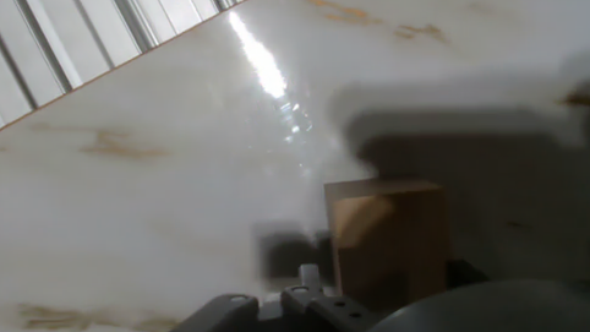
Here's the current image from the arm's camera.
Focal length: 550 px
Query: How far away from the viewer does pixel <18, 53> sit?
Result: 28 centimeters
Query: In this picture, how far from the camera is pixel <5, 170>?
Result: 29 centimeters
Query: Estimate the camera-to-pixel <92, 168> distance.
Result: 29 centimeters
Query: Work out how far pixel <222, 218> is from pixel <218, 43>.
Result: 9 centimeters
